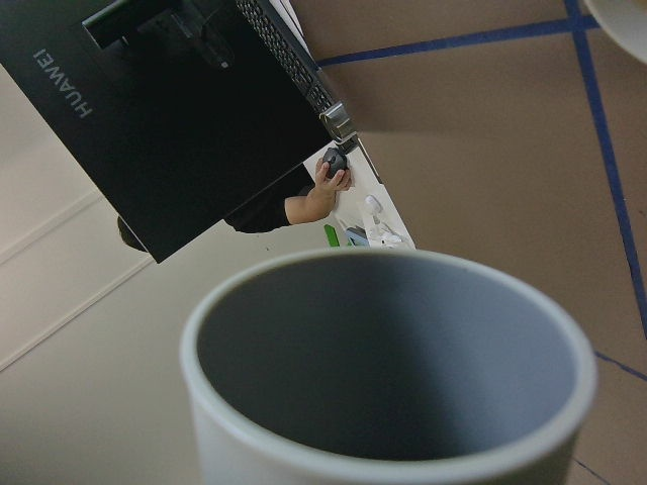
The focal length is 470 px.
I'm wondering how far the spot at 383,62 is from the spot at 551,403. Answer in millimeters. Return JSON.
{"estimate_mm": 477}
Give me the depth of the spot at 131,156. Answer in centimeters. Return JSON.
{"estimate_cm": 65.3}
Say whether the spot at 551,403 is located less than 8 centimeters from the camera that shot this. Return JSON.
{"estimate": false}
